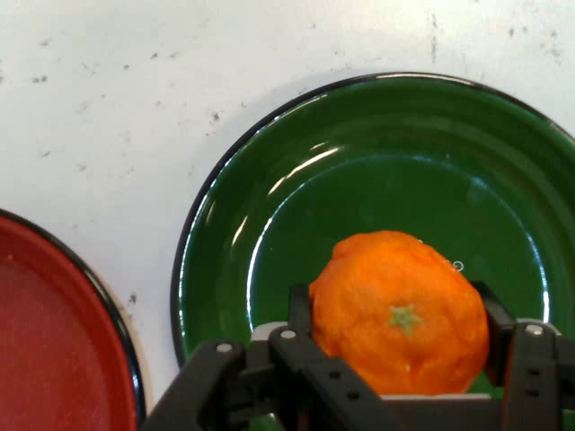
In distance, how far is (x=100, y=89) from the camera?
331 millimetres

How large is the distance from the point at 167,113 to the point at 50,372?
158 mm

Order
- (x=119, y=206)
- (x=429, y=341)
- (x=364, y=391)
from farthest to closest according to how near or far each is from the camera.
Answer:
(x=119, y=206) → (x=429, y=341) → (x=364, y=391)

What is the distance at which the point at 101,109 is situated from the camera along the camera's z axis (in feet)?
1.08

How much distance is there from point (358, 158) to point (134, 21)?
0.541 ft

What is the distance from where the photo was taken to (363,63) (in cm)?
31.9

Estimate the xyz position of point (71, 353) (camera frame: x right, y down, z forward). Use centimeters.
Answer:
(-11.5, 7.4, 29.0)

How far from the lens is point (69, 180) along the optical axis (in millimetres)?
321

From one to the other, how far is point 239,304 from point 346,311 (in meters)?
0.14

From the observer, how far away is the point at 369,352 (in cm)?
15.0

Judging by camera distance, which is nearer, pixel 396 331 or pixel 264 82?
pixel 396 331

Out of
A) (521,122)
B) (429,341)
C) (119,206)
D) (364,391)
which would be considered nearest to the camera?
(364,391)

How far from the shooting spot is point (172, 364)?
11.53 inches

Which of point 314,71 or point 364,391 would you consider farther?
point 314,71

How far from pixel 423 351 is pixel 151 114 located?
0.766ft

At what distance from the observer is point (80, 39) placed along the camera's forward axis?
1.115ft

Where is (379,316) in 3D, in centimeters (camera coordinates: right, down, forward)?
(2.6, 2.9, 15.4)

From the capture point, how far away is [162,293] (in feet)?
0.99

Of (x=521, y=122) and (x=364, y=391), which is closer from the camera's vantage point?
(x=364, y=391)

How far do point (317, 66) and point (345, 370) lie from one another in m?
0.24

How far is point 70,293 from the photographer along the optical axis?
0.28m

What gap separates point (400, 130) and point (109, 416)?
0.708 ft

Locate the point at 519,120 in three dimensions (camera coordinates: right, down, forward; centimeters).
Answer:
(11.9, -4.9, 28.2)
